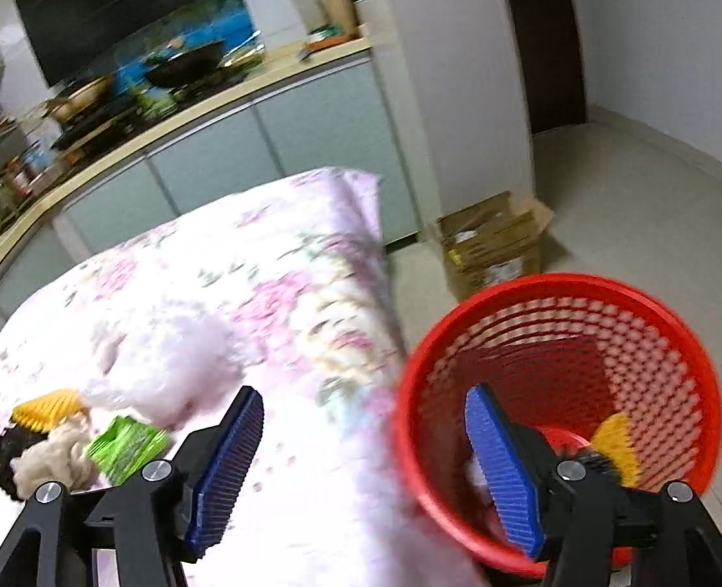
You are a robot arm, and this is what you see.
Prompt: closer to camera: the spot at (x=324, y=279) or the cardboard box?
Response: The spot at (x=324, y=279)

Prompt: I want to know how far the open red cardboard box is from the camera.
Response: Not in the image

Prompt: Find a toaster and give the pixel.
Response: No toaster visible

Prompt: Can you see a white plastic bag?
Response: Yes

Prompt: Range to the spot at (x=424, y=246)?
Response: 1.451 meters

